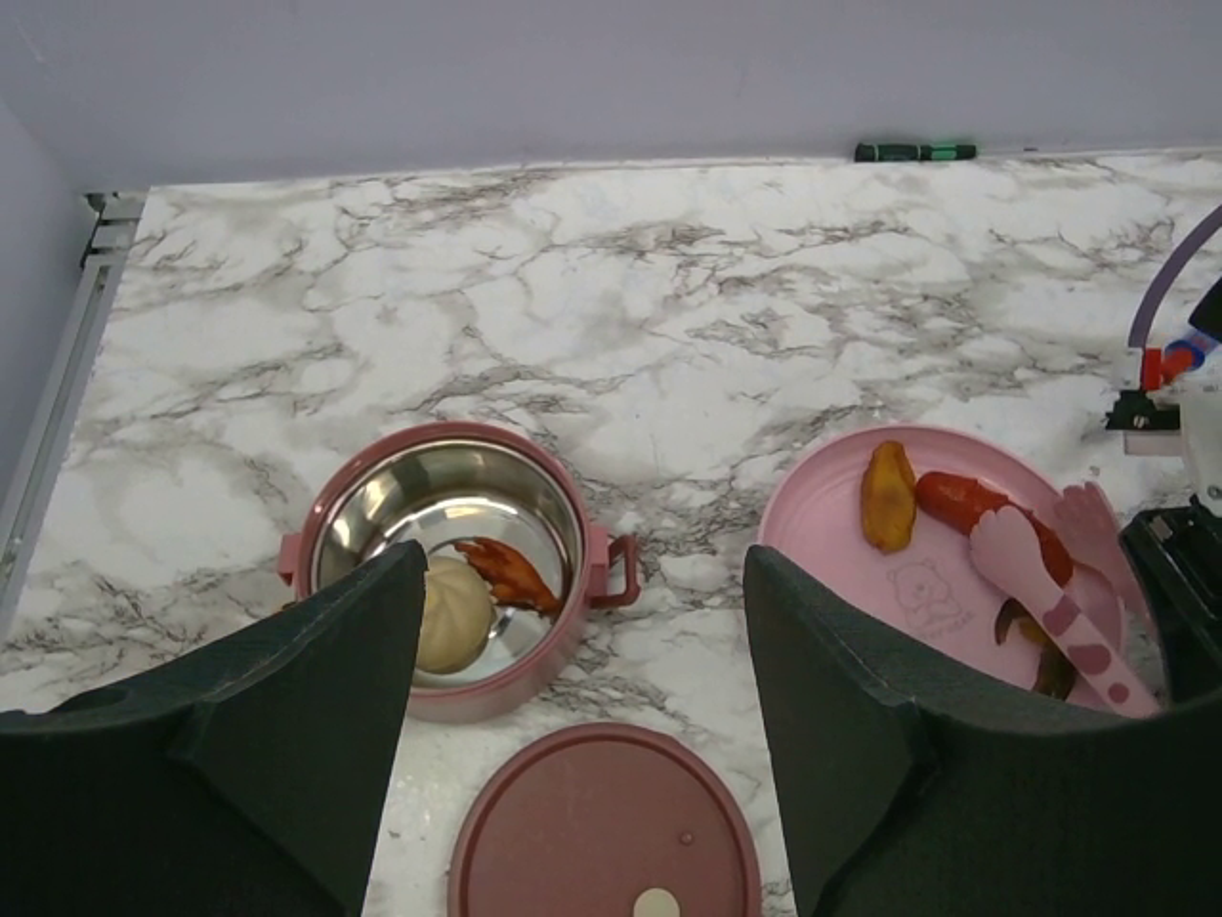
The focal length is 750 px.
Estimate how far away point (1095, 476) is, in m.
0.47
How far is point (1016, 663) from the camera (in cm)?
40.8
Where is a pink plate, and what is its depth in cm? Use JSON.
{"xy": [923, 591], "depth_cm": 42.8}
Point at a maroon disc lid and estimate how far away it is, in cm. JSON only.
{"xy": [604, 820], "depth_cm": 36.4}
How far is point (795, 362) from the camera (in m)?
0.51
